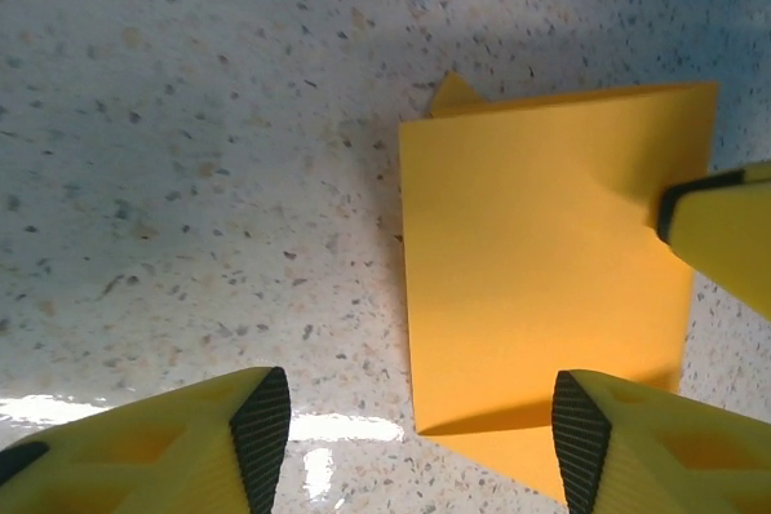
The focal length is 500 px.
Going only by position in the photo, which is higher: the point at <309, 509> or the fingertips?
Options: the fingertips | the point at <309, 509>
the fingertips
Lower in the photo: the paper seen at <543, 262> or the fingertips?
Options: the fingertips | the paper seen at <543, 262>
the fingertips
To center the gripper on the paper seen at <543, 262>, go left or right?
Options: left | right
right
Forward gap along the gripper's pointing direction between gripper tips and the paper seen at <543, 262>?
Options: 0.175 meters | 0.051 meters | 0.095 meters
0.051 meters
